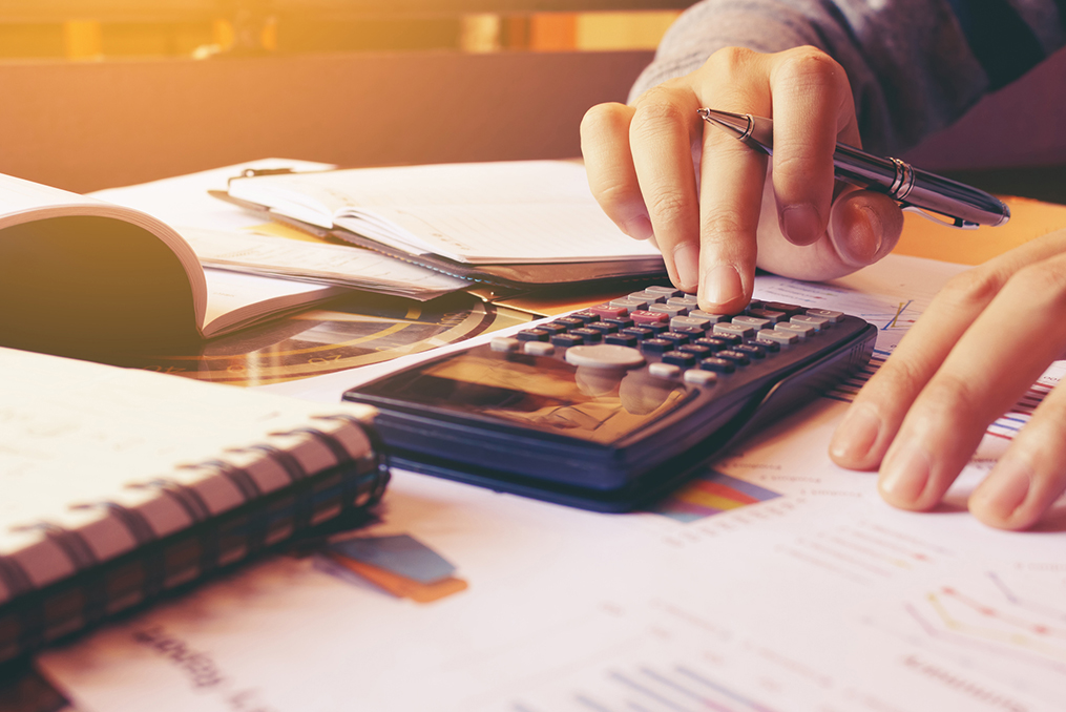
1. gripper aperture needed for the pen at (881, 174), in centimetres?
1.1 cm.
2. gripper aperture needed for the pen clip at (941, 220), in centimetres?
0.3 cm.
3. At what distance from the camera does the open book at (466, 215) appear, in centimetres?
50.0 cm.
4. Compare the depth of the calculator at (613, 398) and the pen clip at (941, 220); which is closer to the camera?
The calculator.
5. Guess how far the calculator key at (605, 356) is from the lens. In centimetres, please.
33.8 cm.
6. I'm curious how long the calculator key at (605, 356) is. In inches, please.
0.8 in.
